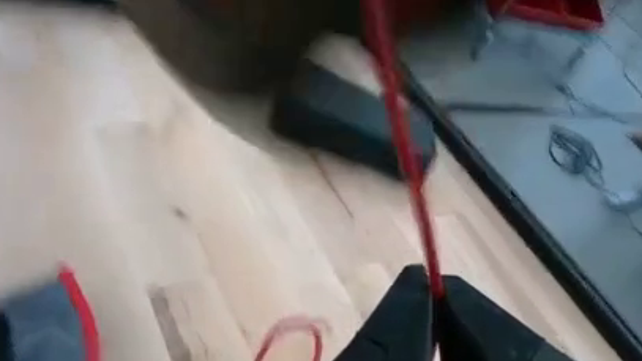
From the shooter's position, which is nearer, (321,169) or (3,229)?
(3,229)

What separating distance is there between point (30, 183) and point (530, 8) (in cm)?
320.2

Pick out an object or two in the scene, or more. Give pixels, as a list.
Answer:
- thin cord (393, 109)

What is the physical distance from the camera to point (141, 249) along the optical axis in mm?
346

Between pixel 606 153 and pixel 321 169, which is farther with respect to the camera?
pixel 606 153

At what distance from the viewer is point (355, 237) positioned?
0.42 metres

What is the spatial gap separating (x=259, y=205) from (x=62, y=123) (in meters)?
0.15

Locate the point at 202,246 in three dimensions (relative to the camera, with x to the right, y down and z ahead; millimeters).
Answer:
(-80, 46, 364)

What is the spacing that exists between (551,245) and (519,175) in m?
1.85

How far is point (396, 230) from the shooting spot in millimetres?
446

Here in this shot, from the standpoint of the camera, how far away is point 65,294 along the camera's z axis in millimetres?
282

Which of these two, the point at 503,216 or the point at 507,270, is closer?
the point at 507,270

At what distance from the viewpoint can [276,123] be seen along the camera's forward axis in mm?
476

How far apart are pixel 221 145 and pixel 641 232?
2437 mm

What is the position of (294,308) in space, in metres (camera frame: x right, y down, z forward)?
(-0.017, 0.088, 0.351)

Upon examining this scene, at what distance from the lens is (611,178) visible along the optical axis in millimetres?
2553

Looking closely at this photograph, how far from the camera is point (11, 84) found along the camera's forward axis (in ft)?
1.37

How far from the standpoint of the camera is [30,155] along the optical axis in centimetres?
37.4
